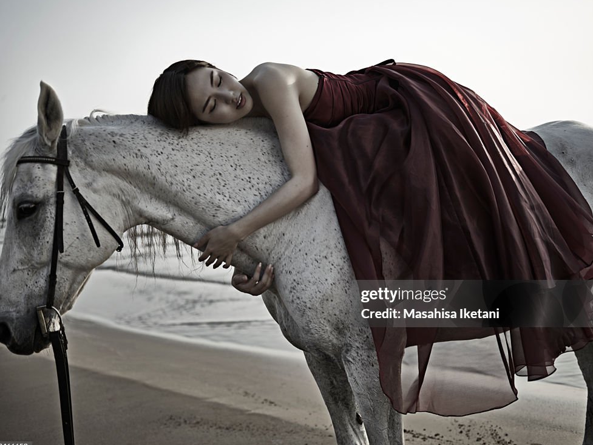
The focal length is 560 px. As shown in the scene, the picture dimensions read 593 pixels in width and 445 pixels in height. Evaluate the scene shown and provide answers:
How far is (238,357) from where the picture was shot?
14.9 feet

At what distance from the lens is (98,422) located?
10.5 feet

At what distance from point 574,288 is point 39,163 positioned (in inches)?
65.8

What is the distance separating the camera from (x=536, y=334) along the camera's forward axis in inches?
65.6

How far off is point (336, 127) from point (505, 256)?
654 mm

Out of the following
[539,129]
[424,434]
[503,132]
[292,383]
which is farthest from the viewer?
[292,383]

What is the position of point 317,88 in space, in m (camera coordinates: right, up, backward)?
(0.07, 0.44, -1.83)

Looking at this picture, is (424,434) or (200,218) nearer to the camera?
(200,218)

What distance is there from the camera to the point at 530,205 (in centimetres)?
178

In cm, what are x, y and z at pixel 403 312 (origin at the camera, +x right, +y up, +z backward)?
(31, -26, -162)

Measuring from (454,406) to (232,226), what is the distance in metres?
0.84

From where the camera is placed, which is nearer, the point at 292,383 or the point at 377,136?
the point at 377,136

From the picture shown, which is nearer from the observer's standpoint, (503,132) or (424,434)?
(503,132)

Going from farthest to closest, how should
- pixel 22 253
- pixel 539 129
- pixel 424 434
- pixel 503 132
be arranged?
1. pixel 424 434
2. pixel 539 129
3. pixel 503 132
4. pixel 22 253

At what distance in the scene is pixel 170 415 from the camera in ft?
10.9

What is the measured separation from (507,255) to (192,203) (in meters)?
0.96

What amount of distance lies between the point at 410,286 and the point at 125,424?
88.6 inches

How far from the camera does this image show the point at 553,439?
2863 mm

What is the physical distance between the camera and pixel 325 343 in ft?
5.45

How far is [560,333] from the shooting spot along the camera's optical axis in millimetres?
1723

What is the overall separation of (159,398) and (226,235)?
2.35 metres

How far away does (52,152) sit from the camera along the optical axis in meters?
1.58

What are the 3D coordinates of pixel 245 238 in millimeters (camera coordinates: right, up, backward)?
(-156, -48, -1691)
